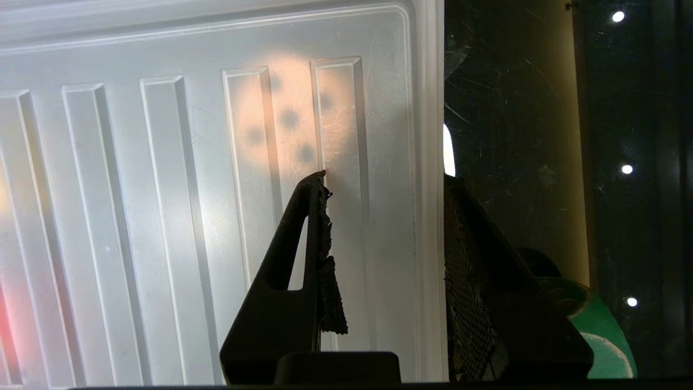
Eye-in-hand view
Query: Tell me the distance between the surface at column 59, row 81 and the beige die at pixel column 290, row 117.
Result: As the crow flies, the surface at column 59, row 81 to the beige die at pixel column 290, row 117 is 107 mm.
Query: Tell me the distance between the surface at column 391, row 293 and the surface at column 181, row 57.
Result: As the crow flies, the surface at column 391, row 293 to the surface at column 181, row 57 is 139 mm.
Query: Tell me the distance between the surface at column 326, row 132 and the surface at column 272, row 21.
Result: As the crow flies, the surface at column 326, row 132 to the surface at column 272, row 21 is 51 mm.
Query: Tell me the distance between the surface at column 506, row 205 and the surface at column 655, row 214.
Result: As the crow flies, the surface at column 506, row 205 to the surface at column 655, row 214 is 72 mm.
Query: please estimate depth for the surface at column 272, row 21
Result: In camera coordinates, the surface at column 272, row 21 has a depth of 145 mm.
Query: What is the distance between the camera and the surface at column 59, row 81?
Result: The camera sees the surface at column 59, row 81 at a depth of 158 mm.
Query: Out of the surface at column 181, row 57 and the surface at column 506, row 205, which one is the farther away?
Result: Of the surface at column 181, row 57 and the surface at column 506, row 205, the more remote from the camera is the surface at column 506, row 205.
